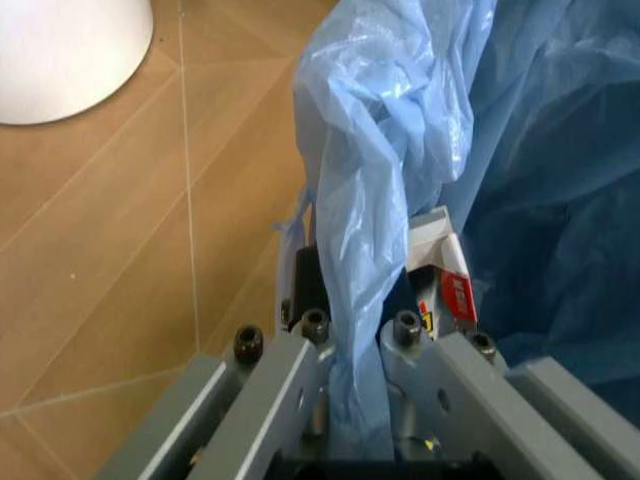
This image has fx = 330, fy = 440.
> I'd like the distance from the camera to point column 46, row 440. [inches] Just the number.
14.4
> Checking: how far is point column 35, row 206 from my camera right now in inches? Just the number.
18.1
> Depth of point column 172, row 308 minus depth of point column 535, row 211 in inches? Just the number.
9.2
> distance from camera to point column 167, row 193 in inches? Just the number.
19.5
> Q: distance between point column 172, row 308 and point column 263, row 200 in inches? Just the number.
6.9
